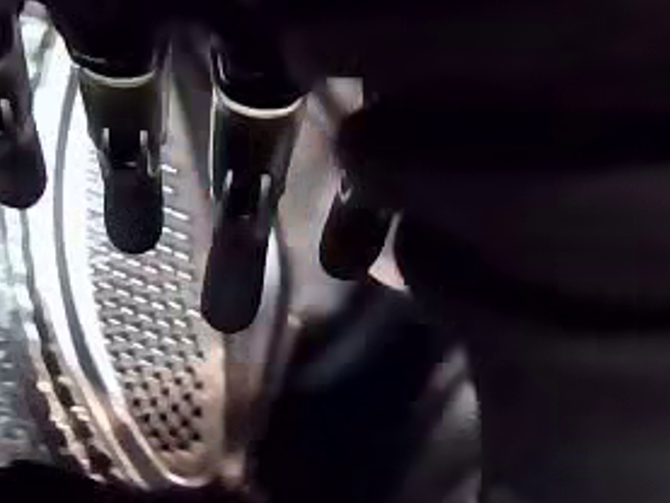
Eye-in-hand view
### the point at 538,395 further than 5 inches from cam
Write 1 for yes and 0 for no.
0

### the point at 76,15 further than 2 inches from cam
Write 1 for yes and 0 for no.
1

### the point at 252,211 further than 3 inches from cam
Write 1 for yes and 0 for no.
1

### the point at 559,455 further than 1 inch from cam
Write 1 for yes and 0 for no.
1

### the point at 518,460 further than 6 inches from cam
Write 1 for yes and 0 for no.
0

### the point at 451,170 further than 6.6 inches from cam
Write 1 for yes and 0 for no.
0

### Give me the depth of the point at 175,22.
4 inches.

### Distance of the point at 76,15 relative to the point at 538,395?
3 inches.

